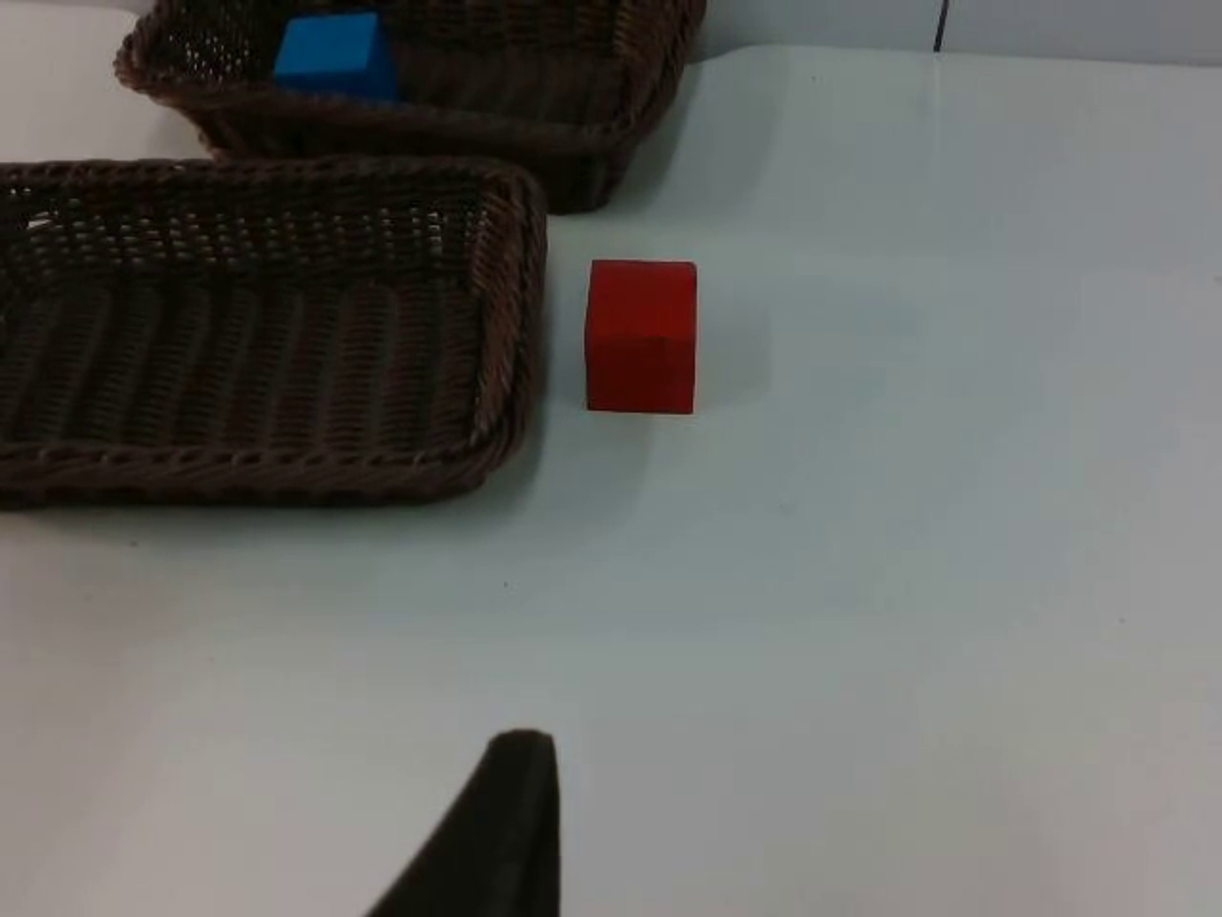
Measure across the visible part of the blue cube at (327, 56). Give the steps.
Actual size ≈ 5.7 cm
Endpoints: (279, 56), (390, 56)
Size in pixels = 390 - 279 = 111 px
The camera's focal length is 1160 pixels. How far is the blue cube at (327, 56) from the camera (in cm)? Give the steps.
Distance = focal length * actual size / size in pixels = 1160 * 5.7 / 111 = 59.6 cm
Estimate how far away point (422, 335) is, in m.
0.54
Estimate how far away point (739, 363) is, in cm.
54.4
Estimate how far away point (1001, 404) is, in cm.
52.3
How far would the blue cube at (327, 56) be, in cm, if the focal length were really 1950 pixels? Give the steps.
Distance = focal length * actual size / size in pixels = 1950 * 5.7 / 111 = 100.1 cm
